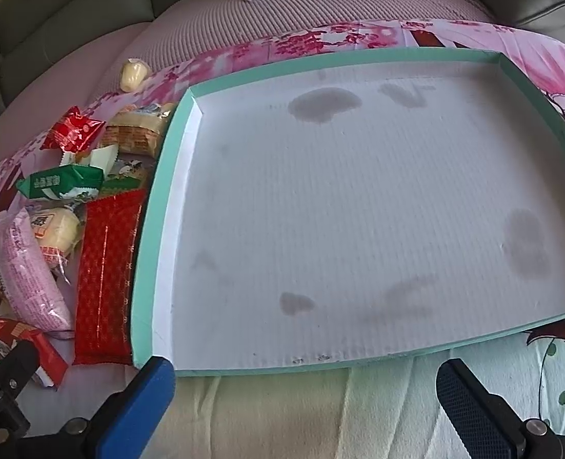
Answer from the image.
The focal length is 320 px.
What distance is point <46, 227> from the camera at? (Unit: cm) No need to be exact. approx. 20 centimetres
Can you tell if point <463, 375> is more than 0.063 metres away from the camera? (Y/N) Y
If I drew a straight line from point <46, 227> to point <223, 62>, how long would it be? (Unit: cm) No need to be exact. approx. 26 centimetres
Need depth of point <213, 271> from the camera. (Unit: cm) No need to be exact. approx. 18 centimetres
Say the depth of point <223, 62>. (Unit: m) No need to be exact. approx. 0.33 metres
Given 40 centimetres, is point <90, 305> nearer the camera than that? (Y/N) Y
